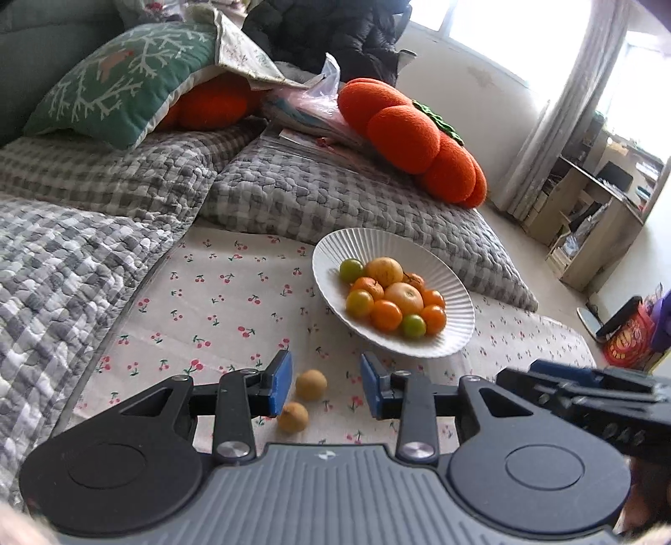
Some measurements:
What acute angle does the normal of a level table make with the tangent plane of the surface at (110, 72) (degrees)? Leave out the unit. 46
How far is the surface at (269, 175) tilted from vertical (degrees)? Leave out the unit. 84
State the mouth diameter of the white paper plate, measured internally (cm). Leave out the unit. 19.4
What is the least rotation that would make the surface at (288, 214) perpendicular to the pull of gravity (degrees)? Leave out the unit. 67
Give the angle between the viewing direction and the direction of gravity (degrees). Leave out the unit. 52
